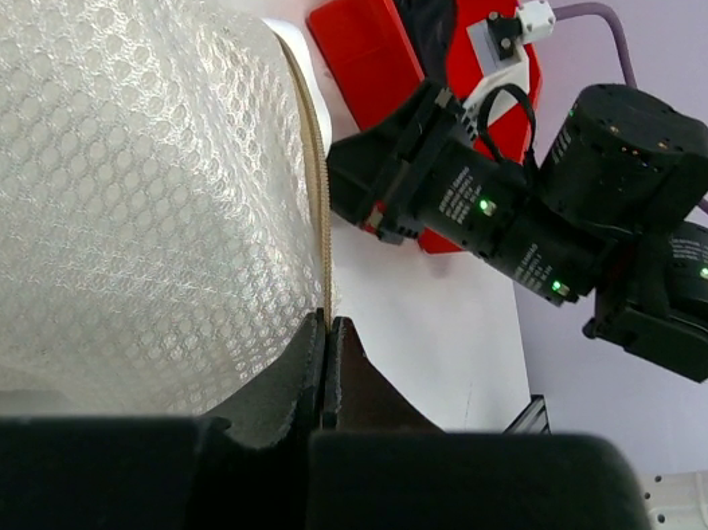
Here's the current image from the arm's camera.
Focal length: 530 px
Q: Depth estimate for point <586, 212>, please. In millimetres, please.
A: 265 millimetres
Q: What's the range from the camera to point <645, 262>? In millimetres, please.
A: 269 millimetres
Q: Is point <329, 514> nearer the camera than point <519, 246>, or is it the reverse?
A: point <329, 514>
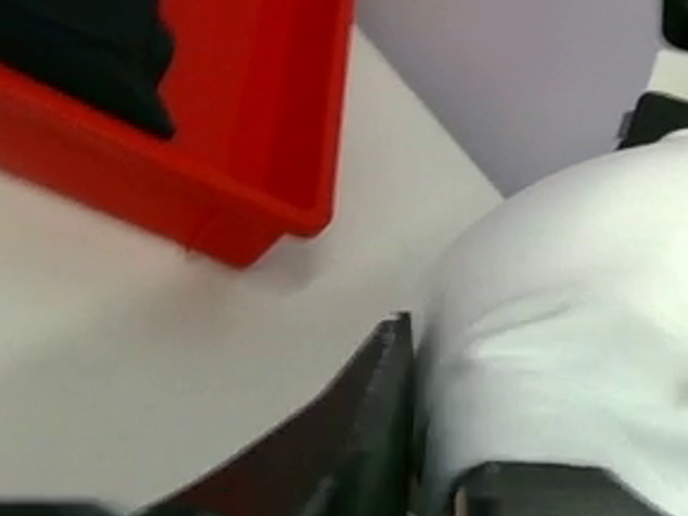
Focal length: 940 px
Q: Depth estimate for point <232, 345>, please. In millimetres, please.
A: 566 millimetres
Q: What's the range from the camera to point <113, 173>? In millimetres, please.
A: 532 millimetres
Q: Is point <247, 170> nearer the camera than point <29, 361>, or is it the reverse?
A: point <29, 361>
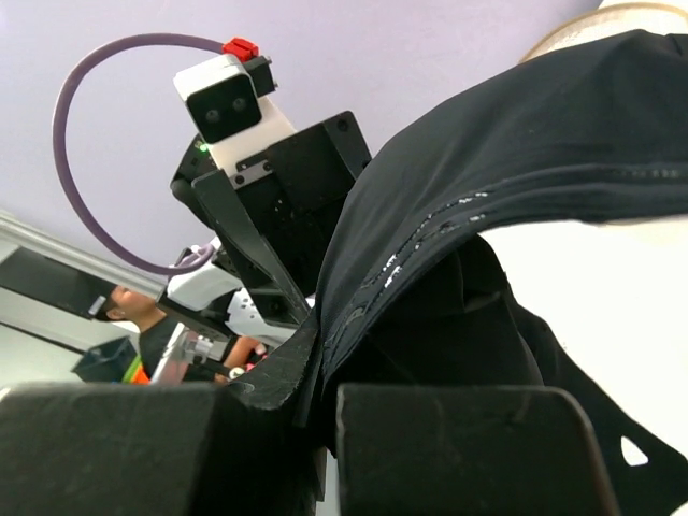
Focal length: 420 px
Q: Depth estimate for point <485, 29>, please. In millimetres, please.
A: 696 millimetres
Q: What's the range from the camera to point <232, 128>? In millimetres, please.
A: 273 millimetres
Q: Is point <597, 302> nearer the camera than point <386, 70>, or is it the reverse?
A: point <597, 302>
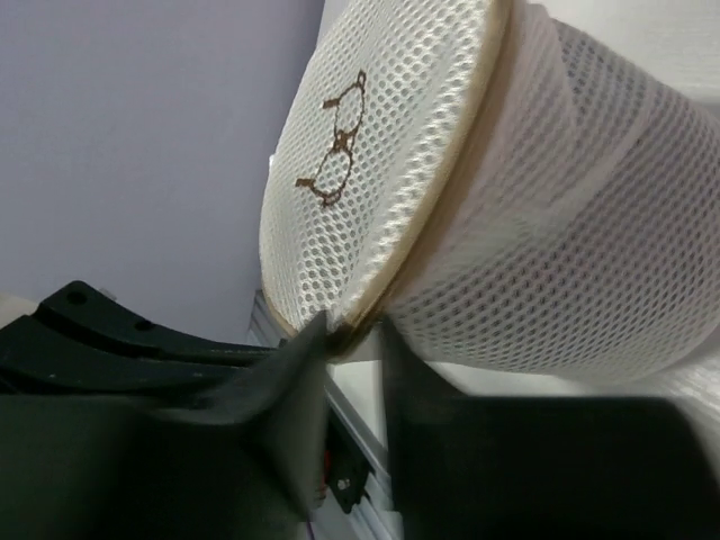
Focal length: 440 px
Q: Depth estimate for point <369, 451>, please. In millimetres, please.
A: 443 millimetres
Q: What's the range from the camera to point <396, 163>? In millimetres, please.
A: 137 millimetres
Q: Is point <51, 32> nearer the camera than point <479, 307>, or is it the reverse?
A: point <479, 307>
